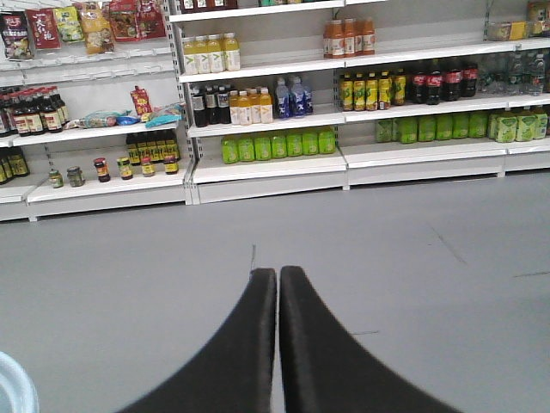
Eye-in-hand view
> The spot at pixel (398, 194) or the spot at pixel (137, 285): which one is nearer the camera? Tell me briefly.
Should be the spot at pixel (137, 285).
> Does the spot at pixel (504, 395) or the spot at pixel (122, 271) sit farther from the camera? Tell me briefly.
The spot at pixel (122, 271) is deeper.
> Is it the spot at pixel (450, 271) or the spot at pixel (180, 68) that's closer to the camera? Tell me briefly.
The spot at pixel (450, 271), I think.
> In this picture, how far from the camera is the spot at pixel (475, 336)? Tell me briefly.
The spot at pixel (475, 336) sits about 1.37 m away.
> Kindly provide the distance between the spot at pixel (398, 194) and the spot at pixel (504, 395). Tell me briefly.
Looks like 1.32 m.
